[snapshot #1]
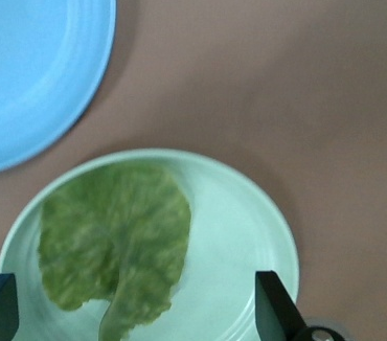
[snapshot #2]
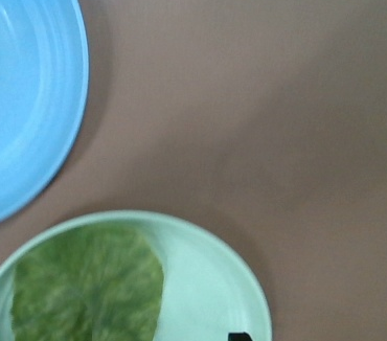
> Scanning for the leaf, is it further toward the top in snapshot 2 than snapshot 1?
No
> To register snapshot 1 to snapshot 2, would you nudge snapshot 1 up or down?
Down
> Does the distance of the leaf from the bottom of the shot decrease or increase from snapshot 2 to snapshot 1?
Increase
